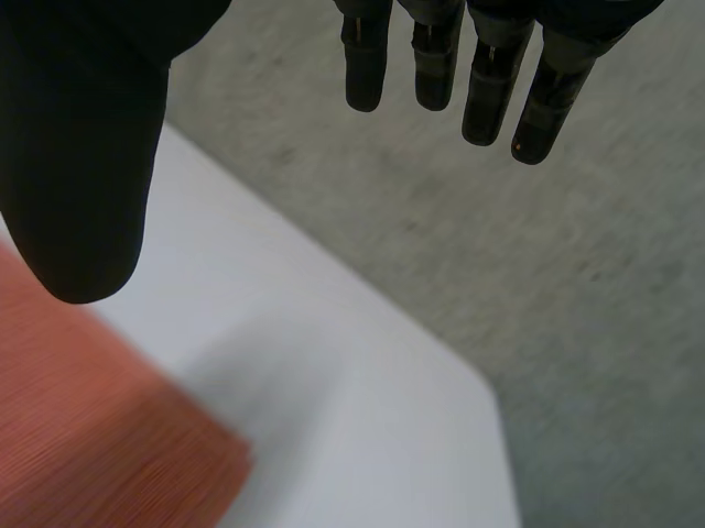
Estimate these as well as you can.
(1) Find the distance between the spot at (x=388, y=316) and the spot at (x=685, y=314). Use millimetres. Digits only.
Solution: 392
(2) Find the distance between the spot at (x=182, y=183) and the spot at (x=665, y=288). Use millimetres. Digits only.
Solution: 636
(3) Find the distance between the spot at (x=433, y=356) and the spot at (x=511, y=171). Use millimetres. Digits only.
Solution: 268
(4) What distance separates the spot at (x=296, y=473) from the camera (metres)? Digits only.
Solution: 0.323
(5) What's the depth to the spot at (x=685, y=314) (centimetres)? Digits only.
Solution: 56.8
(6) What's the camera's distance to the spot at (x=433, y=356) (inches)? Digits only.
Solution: 23.3
